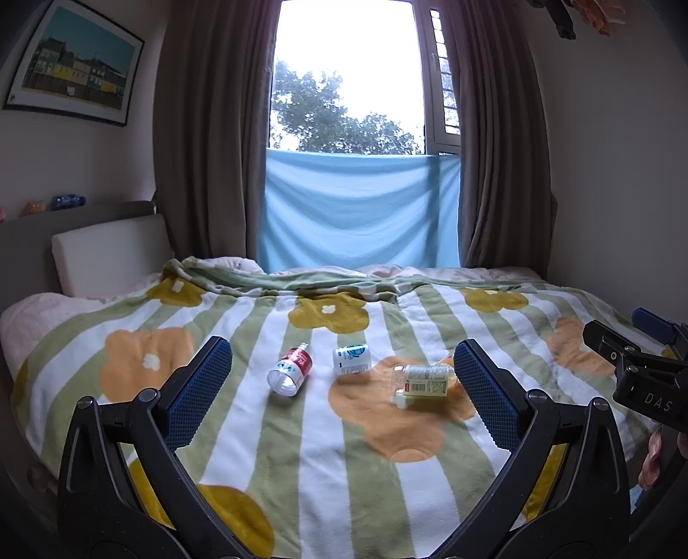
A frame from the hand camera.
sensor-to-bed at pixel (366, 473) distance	0.3m
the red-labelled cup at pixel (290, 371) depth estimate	0.5m
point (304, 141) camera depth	1.4m
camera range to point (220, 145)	1.1m
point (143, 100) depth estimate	1.0m
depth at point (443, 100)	1.3m
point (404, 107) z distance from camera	1.4m
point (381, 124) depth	1.4m
